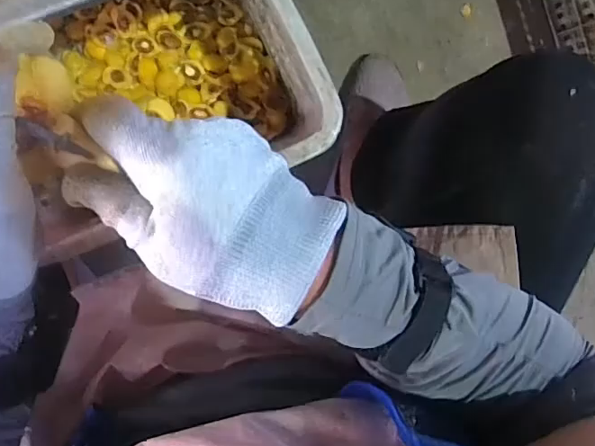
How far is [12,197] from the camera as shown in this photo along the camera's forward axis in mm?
227

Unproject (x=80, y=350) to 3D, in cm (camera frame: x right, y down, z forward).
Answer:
(-17.4, 11.0, 42.6)

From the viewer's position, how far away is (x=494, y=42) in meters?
0.798

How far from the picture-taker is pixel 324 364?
40.7cm

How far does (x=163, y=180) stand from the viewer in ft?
0.743

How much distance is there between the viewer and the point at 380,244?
278 mm

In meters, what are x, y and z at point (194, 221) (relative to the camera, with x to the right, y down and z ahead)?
(-0.043, -0.001, 0.229)

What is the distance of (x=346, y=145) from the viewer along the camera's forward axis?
737mm

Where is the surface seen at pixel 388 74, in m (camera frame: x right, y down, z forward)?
(0.133, -0.199, 0.748)

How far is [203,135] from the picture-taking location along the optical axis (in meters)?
0.241

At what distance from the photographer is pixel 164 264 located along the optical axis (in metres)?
0.239

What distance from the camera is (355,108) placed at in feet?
2.458
